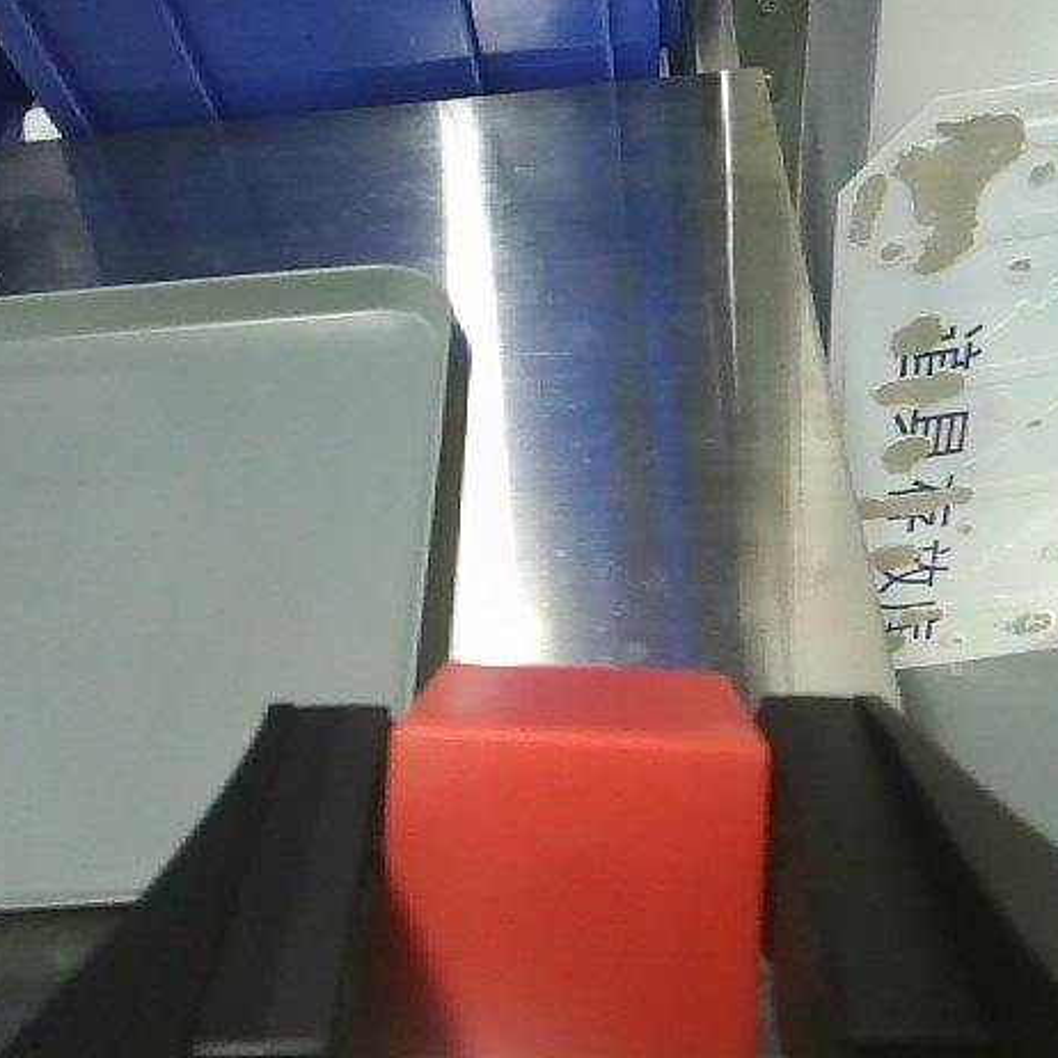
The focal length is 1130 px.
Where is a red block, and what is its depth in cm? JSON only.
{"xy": [578, 843], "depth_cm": 9.5}
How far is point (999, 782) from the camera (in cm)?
111.5
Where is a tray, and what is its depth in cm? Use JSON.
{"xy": [115, 580], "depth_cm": 36.4}
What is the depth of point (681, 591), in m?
0.343
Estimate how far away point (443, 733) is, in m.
0.095
